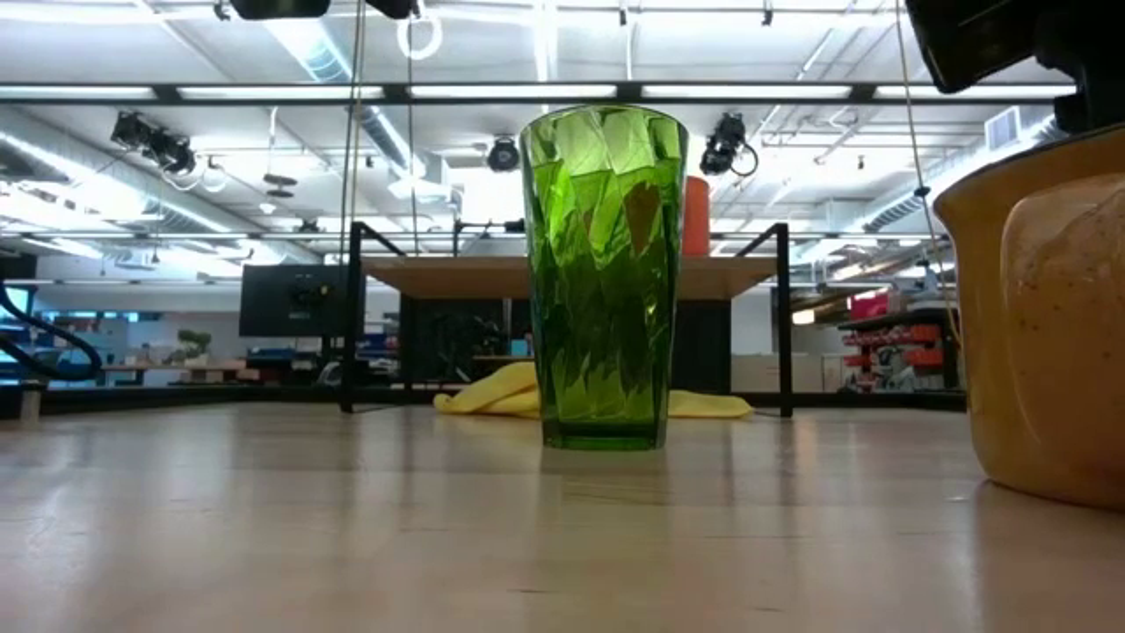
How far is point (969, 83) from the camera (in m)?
0.288
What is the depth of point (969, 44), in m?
0.268
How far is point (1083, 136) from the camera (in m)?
0.255
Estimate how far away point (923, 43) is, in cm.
26.8
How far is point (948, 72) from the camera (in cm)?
28.4
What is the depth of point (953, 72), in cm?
28.4
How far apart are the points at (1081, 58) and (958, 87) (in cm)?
8.1
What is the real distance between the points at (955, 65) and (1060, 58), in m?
0.065
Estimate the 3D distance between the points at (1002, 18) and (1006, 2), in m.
0.011
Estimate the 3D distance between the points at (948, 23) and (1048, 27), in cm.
5.2
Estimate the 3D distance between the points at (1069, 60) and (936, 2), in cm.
6.6
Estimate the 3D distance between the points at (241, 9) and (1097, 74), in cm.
40.5
